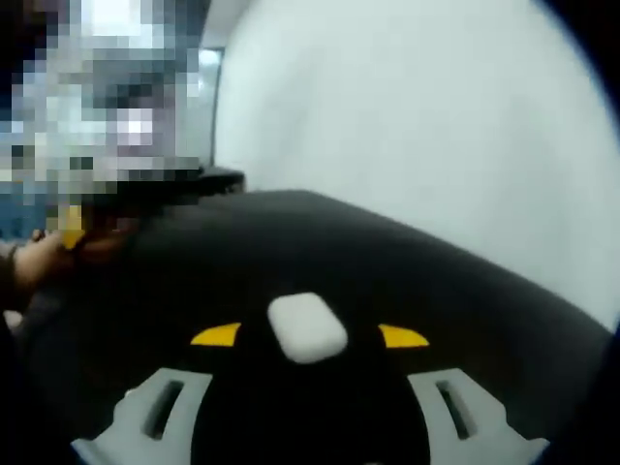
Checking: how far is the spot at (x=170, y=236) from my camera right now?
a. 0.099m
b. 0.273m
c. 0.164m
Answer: b.
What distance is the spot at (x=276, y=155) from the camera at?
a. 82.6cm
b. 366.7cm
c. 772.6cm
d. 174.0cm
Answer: a.
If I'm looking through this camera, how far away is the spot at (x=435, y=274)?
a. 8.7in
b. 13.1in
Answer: a.
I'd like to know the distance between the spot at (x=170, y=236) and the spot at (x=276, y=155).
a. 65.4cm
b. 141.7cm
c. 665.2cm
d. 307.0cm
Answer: a.
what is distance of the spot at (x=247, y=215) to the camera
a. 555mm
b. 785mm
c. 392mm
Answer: c.
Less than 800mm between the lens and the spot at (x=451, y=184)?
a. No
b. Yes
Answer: b.
